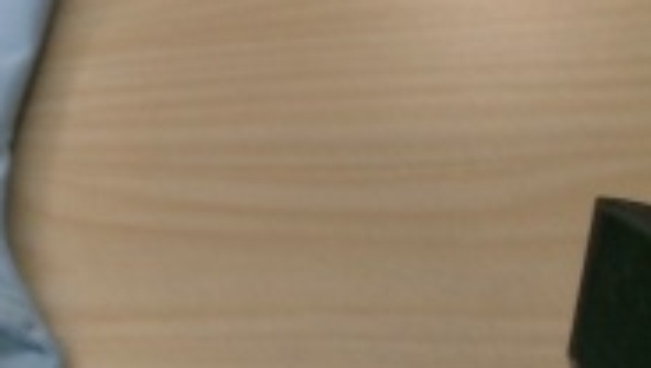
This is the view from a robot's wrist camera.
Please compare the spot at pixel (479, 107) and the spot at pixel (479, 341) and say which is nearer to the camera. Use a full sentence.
In the comparison between the spot at pixel (479, 107) and the spot at pixel (479, 341), the closer to the camera is the spot at pixel (479, 341).
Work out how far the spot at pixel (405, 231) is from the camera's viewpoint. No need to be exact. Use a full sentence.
Seen from the camera, the spot at pixel (405, 231) lies at a depth of 8 in.
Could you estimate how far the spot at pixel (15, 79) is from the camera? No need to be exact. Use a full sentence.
The spot at pixel (15, 79) is at a depth of 9 in.
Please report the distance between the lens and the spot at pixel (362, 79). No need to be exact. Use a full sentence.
Relative to the camera, the spot at pixel (362, 79) sits at a depth of 9 in.
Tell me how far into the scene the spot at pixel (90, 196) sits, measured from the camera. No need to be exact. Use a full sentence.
The spot at pixel (90, 196) sits 8 in from the camera.
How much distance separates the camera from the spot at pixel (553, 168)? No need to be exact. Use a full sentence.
The depth at the spot at pixel (553, 168) is 8 in.
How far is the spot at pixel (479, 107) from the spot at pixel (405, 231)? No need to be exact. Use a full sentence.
Between the spot at pixel (479, 107) and the spot at pixel (405, 231), the distance is 2 in.
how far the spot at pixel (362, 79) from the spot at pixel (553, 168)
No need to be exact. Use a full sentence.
The vector from the spot at pixel (362, 79) to the spot at pixel (553, 168) has a length of 2 in.
